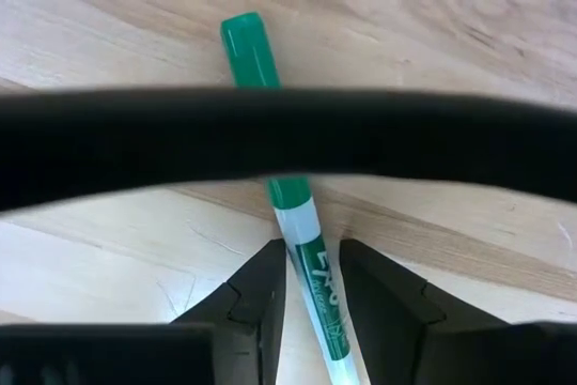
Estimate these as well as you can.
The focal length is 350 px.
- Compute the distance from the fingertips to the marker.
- ~0.068 m.
